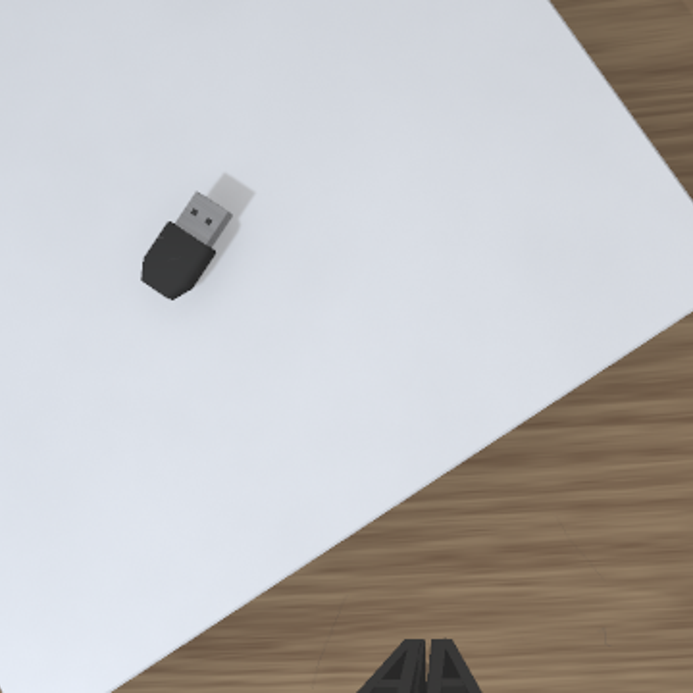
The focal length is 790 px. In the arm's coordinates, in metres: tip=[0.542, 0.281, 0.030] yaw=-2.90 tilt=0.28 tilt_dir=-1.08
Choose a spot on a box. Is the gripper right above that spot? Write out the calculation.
Box: at (314, 322)
Going straight down, the gripper lands at: (484, 546)
Gap right in the image ≈ -0.048 m
Gap up in the image ≈ 0.070 m
Image right, in the arm's axes = (cos(yaw), sin(yaw)) = (cos(-2.90), sin(-2.90)) = (-0.971, -0.239)
Image up, in the arm's axes = (-sin(yaw), cos(yaw)) = (0.239, -0.971)
Move = gap right · image right + gap up · image up = -0.048 · (-0.971, -0.239) + 0.070 · (0.239, -0.971) = (0.063, -0.056) m
Goal = tip + move = (0.542, 0.281) + (0.063, -0.056) = (0.605, 0.225) m
Length of the move = √(0.063² + (-0.056)²) = 0.084 m
Lined up (within 0.02 m)? 0.084 ≥ 0.02, so no
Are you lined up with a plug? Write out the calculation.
Plug: at (183, 247)
Going straight down, the gripper lands at: (484, 546)
Gap right in the image ≈ -0.084 m
Gap up in the image ≈ 0.093 m
Image right, in the arm's axes = (cos(yaw), sin(yaw)) = (cos(-2.90), sin(-2.90)) = (-0.971, -0.239)
Image up, in the arm's axes = (-sin(yaw), cos(yaw)) = (0.239, -0.971)
Move = gap right · image right + gap up · image up = -0.084 · (-0.971, -0.239) + 0.093 · (0.239, -0.971) = (0.104, -0.070) m
Goal = tip + move = (0.542, 0.281) + (0.104, -0.070) = (0.646, 0.211) m
Length of the move = √(0.104² + (-0.070)²) = 0.125 m
Lined up (within 0.02 m)? 0.125 ≥ 0.02, so no
